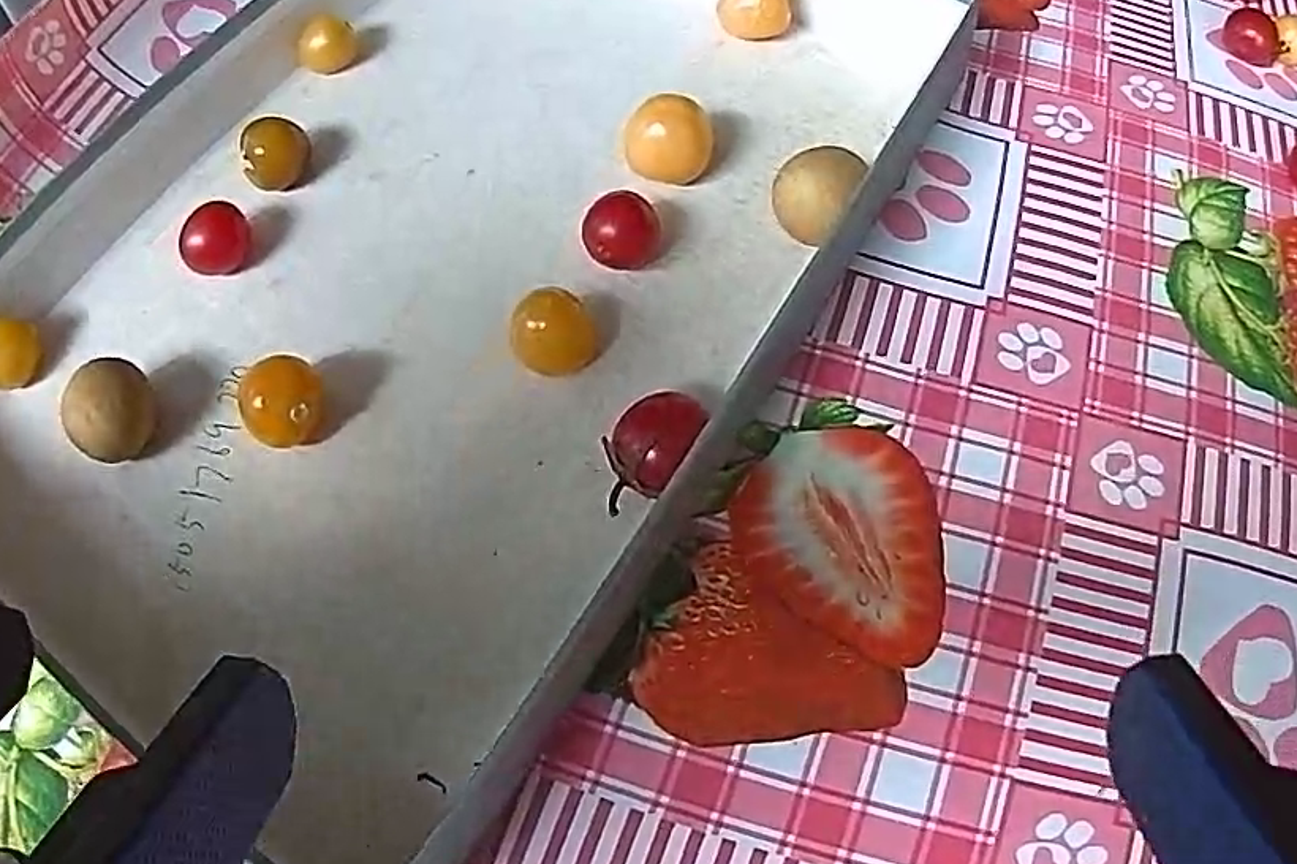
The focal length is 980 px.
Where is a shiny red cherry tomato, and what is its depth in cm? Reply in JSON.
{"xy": [620, 227], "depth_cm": 24.2}
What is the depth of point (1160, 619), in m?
0.204
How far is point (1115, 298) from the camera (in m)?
0.252
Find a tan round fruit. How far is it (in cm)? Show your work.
Location: (813, 190)
Edge pixels: (789, 233), (836, 146)
Span in the image = sqrt((836 - 789)**2 + (233 - 146)**2) = 99 px
Actual span ~ 2.6 cm
Depth = focal length * actual span / span in the image = 980 * 2.6 / 99 = 25.7 cm
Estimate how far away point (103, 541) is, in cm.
21.3
